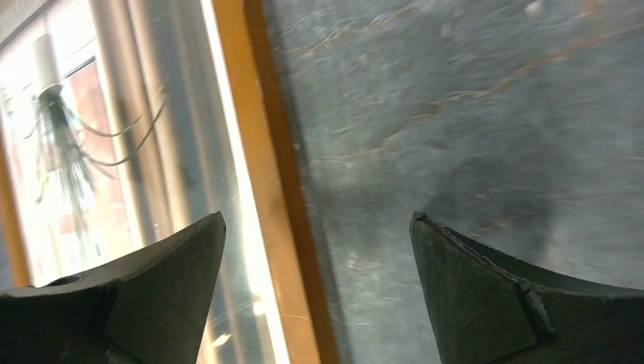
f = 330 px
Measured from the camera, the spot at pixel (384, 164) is 16 cm away.
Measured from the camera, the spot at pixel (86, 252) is 28 cm away.
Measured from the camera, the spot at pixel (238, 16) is 18 cm away.
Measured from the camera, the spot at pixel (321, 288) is 18 cm away.
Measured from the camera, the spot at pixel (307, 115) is 18 cm away.
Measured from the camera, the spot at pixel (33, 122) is 30 cm away.
